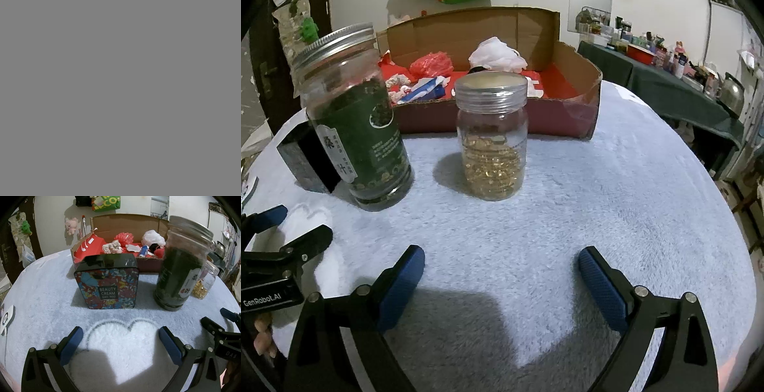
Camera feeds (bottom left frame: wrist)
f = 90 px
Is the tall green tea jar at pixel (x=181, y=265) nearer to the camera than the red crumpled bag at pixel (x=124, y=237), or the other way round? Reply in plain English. The tall green tea jar, I think.
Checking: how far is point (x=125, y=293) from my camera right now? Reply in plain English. That's 11.0 centimeters.
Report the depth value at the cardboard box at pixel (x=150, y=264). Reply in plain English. It's roughly 16.5 centimeters from the lens.
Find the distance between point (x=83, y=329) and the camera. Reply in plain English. About 10.9 centimeters.
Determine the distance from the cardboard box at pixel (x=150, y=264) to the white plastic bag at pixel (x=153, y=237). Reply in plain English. I get 20.5 centimeters.
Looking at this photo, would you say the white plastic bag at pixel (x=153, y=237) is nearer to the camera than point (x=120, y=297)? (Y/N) N
